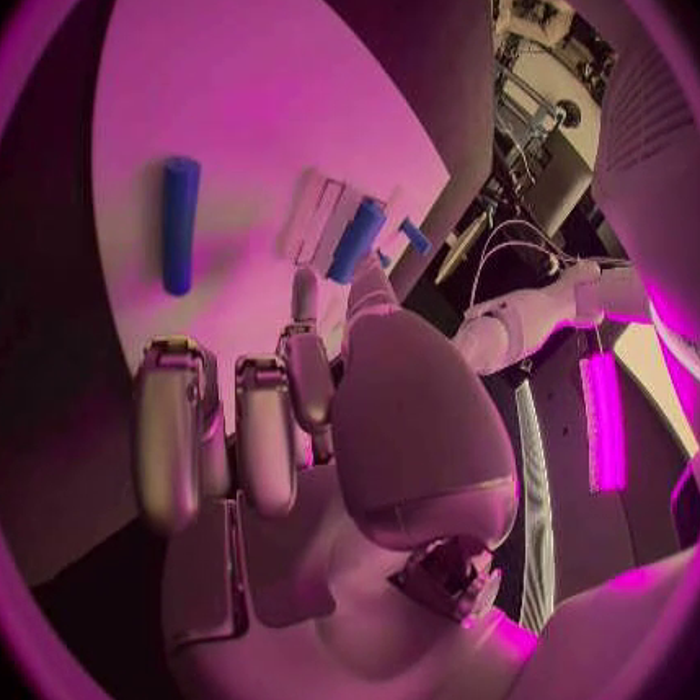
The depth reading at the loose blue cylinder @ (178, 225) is 6.3 centimeters.
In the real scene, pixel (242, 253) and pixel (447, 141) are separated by 25.2 centimeters, point to point.
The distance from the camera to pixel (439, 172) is 24.3 centimeters.
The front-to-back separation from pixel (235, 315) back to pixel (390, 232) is 10.2 centimeters.
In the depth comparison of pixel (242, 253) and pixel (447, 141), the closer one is pixel (242, 253).
